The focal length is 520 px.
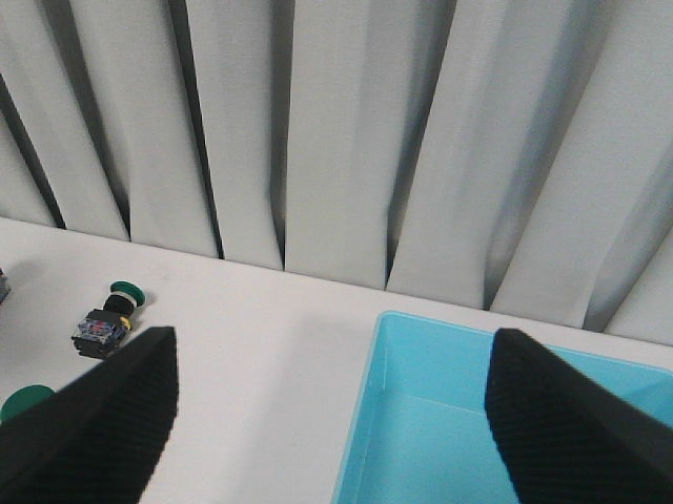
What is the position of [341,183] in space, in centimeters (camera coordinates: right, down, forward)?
(0.8, -5.5, 50.2)

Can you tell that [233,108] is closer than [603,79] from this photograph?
No

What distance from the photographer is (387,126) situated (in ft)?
1.509

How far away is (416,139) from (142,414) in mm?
426

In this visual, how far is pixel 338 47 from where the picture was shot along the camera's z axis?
1.342 ft

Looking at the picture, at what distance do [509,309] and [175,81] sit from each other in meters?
0.424

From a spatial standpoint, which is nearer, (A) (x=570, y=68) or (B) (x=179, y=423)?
(A) (x=570, y=68)

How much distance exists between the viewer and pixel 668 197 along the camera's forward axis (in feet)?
1.532

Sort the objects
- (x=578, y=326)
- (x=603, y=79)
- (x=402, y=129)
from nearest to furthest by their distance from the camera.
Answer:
1. (x=603, y=79)
2. (x=402, y=129)
3. (x=578, y=326)

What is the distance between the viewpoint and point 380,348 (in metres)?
0.440

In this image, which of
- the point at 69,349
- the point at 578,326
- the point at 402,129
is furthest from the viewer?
the point at 578,326

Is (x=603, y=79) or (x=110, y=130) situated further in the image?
(x=110, y=130)

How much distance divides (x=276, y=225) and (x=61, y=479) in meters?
0.524

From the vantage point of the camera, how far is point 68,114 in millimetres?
533

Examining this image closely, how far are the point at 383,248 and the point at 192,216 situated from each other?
0.223 metres

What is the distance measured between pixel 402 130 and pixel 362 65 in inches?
3.04

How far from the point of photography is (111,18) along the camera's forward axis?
17.27 inches

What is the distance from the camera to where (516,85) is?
41.6 cm

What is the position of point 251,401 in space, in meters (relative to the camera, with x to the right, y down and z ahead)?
(-0.077, 0.154, 0.493)

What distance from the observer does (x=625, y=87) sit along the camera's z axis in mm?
387

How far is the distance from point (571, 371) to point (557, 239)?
0.436m

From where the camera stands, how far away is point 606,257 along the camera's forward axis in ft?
1.688

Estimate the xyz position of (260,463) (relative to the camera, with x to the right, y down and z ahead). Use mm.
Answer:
(-62, 192, 446)
